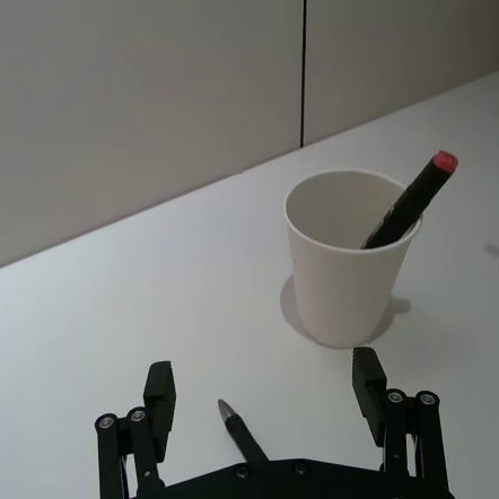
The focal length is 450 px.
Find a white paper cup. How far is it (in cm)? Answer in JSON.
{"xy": [347, 260], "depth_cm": 29.6}
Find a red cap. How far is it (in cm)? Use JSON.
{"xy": [445, 162], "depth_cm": 26.6}
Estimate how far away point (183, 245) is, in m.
0.469
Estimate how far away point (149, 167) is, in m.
0.494
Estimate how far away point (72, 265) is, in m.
0.451
